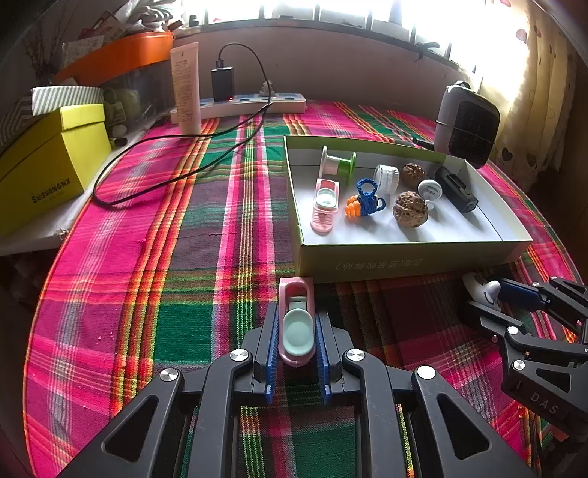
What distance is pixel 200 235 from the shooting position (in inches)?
6.53

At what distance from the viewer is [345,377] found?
0.070m

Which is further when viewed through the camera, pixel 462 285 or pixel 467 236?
pixel 467 236

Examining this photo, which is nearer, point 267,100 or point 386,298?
point 386,298

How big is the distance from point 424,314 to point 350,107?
1.605 ft

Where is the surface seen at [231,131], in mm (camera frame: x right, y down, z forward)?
(-94, -163, 314)

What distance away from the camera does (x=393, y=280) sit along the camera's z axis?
0.479ft

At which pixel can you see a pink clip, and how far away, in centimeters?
(296, 319), 10.4 centimeters

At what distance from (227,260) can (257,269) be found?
0.023 m

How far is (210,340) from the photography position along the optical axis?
0.114 m

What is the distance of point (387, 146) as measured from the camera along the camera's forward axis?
0.225m

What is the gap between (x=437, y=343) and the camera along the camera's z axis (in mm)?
114

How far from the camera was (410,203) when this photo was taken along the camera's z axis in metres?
0.163

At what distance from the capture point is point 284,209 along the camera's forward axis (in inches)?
7.45

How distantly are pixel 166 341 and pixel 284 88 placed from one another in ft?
1.957

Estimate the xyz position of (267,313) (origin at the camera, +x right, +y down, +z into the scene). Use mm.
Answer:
(-13, 35, 106)

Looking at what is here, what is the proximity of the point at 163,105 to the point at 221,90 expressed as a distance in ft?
0.750

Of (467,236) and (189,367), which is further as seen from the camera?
(467,236)
